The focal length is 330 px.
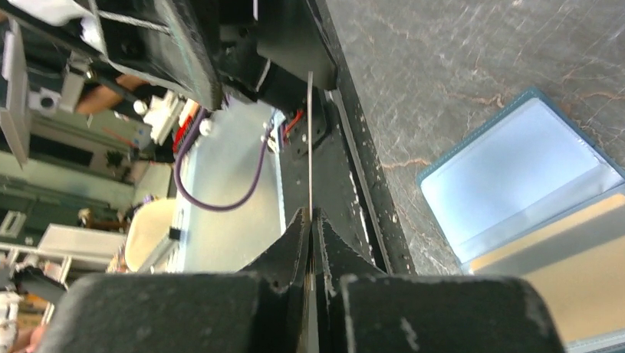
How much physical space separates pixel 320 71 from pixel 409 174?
155 mm

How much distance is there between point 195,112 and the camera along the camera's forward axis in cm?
86.3

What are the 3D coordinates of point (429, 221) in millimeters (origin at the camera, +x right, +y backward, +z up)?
(89, -252, -35)

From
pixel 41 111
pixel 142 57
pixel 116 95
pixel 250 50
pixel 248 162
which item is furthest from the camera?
pixel 116 95

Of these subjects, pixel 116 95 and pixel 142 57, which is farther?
pixel 116 95

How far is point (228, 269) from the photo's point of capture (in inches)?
19.53

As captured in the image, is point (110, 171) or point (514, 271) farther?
point (110, 171)

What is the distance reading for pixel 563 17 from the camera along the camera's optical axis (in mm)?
219

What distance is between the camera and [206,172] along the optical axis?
0.736m

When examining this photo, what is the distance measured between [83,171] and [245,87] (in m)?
5.443

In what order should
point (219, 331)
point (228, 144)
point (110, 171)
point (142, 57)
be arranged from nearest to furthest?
point (219, 331)
point (142, 57)
point (228, 144)
point (110, 171)

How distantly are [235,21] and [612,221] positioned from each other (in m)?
0.227

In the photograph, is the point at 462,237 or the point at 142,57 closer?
the point at 142,57

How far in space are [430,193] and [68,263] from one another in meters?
3.680

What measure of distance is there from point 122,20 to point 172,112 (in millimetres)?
1216

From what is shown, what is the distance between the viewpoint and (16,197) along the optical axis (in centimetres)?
420.0

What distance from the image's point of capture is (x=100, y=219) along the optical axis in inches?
177.25

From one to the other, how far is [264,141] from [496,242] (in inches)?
15.35

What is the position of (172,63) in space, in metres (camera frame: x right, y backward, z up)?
(-0.059, -0.139, 0.048)

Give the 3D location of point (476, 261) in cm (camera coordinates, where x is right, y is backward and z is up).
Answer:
(10.2, -20.5, -5.3)

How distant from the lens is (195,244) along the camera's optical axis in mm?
645

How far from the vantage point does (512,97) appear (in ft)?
0.755

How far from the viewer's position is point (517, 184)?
0.199 m
